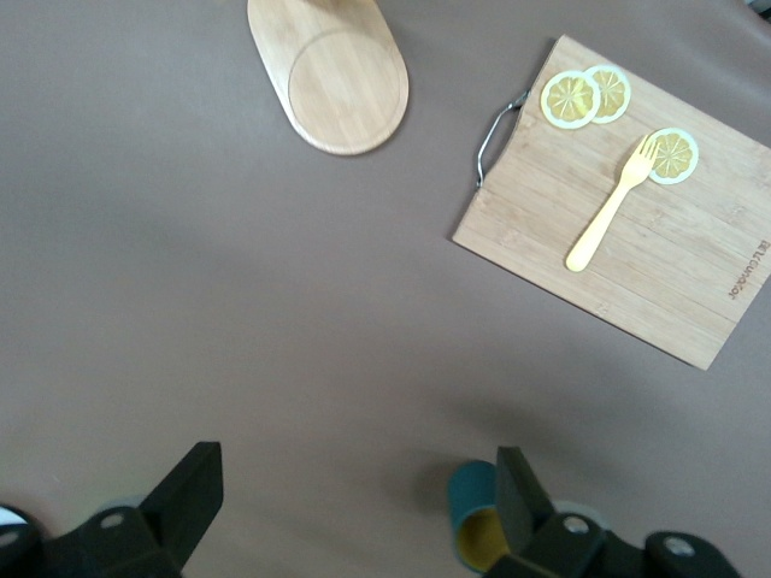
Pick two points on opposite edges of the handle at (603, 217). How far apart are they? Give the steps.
True size ≈ 10.4 cm
Edge pixels: (571, 270), (623, 187)
Apparent size = √((623 - 571)² + (270 - 187)²) = 98 px
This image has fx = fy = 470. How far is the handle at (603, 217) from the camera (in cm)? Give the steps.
Distance from the camera = focal length · true size / apparent size = 470 · 10.4 / 98 = 49.9 cm
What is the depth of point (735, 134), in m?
0.49
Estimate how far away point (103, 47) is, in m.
0.51
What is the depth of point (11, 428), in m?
0.58
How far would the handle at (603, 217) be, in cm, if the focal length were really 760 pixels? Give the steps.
Distance from the camera = focal length · true size / apparent size = 760 · 10.4 / 98 = 80.7 cm
